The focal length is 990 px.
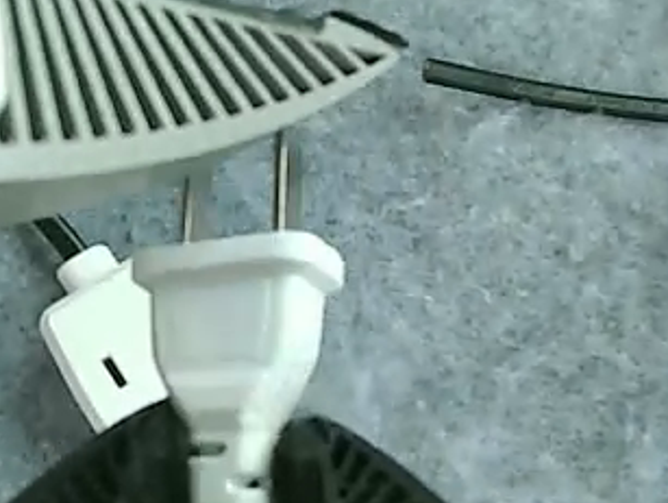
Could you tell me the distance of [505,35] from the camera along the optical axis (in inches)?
10.28

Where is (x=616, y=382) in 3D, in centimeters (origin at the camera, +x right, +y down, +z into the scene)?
(6.7, 3.1, 23.4)

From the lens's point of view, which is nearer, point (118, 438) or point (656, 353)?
point (118, 438)

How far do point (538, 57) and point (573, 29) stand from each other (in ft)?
0.044

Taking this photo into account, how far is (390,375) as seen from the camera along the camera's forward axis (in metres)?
0.230

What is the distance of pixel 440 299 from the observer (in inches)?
9.31

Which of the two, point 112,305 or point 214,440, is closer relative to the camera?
point 214,440

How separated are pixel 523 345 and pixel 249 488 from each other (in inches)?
5.09

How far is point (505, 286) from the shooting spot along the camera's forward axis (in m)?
0.239

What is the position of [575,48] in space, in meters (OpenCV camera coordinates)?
(0.064, -0.054, 0.262)

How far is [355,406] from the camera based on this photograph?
0.227 m

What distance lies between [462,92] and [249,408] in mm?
155

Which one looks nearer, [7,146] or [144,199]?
[7,146]

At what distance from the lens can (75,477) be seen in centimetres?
10.9

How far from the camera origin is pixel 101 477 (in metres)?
0.109

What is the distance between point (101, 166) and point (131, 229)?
11.9 cm

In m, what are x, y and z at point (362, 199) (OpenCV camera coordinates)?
(0.007, -0.013, 0.242)

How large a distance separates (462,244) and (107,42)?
0.135m

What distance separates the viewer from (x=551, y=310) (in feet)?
0.782

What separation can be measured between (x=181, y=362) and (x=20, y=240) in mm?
123

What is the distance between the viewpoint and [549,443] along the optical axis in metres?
0.229
